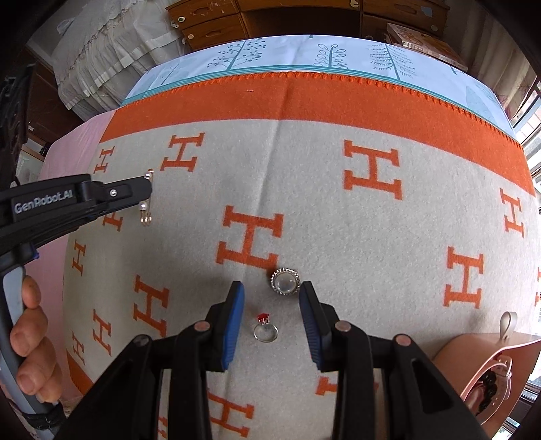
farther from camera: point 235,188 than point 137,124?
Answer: no
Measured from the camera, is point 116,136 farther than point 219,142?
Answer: yes
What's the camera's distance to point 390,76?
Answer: approx. 0.152 metres
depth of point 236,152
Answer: approx. 0.165 metres
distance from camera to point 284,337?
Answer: approx. 0.127 metres
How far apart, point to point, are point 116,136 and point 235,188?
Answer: approx. 0.254 metres
